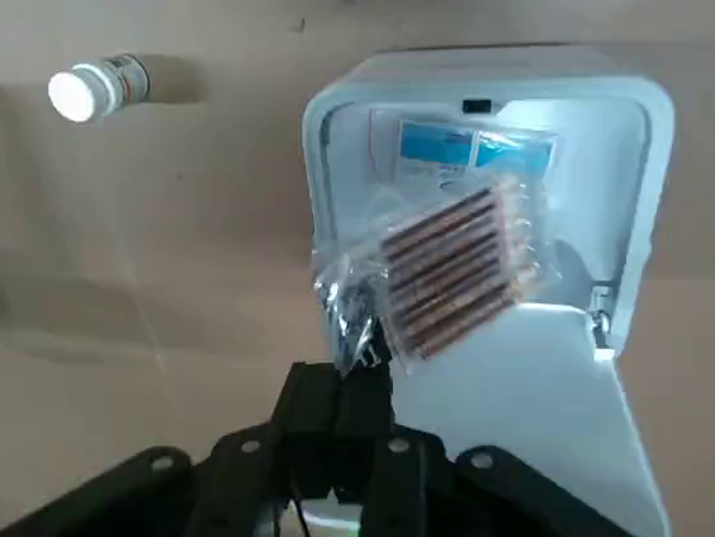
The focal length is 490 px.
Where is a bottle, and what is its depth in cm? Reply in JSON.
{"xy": [102, 86], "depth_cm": 29.9}
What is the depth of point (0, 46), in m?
0.35
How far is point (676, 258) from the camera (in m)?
0.34
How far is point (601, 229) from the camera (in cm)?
23.9
